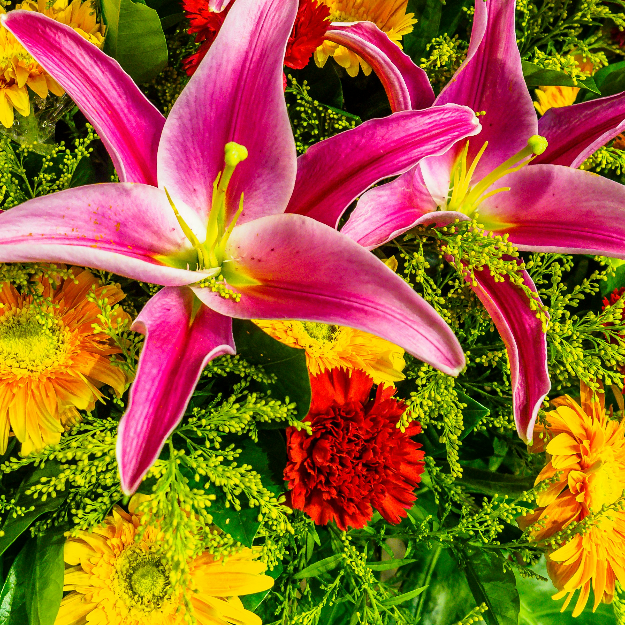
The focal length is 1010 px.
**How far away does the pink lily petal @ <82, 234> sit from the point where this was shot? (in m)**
0.35

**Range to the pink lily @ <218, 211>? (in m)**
0.38

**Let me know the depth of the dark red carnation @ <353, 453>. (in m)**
0.39

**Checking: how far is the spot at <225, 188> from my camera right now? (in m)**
0.37

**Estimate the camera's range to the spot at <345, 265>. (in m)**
0.34

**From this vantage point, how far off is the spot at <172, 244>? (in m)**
0.38

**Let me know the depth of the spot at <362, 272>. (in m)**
0.34

